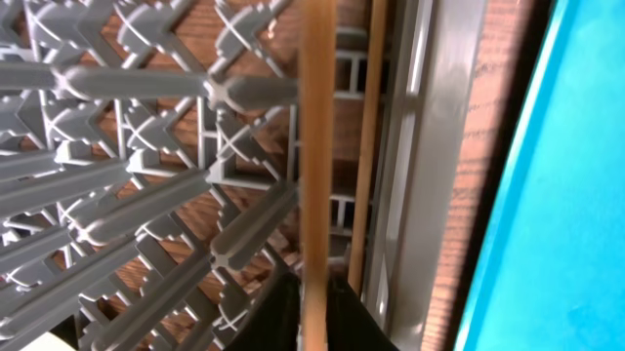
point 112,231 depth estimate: 4.6 inches
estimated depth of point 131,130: 7.2 inches
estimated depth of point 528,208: 6.5 inches
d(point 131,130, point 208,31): 2.9 inches
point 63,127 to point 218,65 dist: 3.9 inches
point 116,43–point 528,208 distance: 9.5 inches
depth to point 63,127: 7.0 inches
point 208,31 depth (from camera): 6.6 inches
